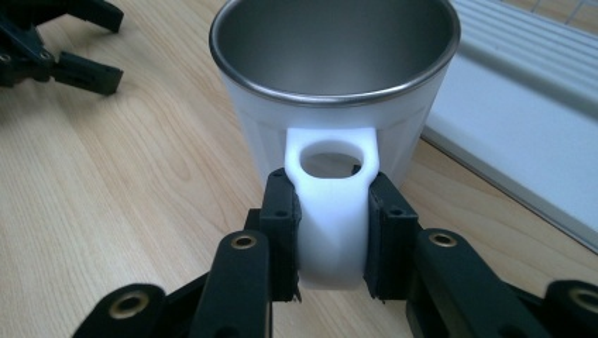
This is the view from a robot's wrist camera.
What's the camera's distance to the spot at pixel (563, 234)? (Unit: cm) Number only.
16.5
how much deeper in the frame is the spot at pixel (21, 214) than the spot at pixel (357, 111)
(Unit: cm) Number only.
10.8
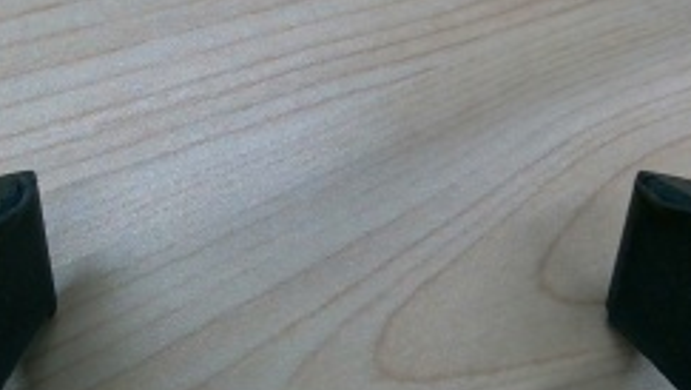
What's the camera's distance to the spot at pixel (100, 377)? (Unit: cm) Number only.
8.7
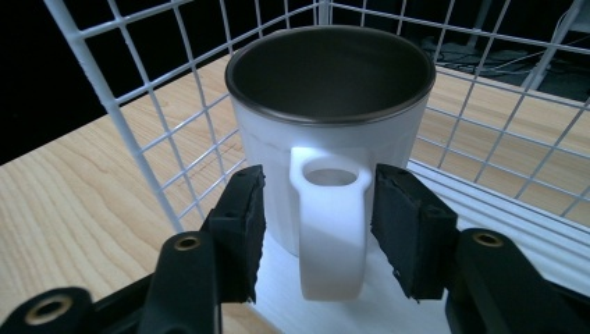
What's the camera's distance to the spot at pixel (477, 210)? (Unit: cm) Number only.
19.6
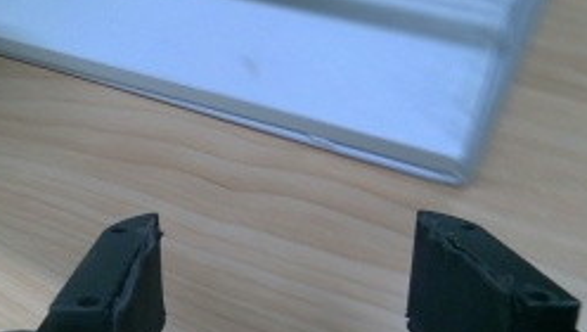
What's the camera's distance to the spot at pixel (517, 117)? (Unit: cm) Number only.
23.1
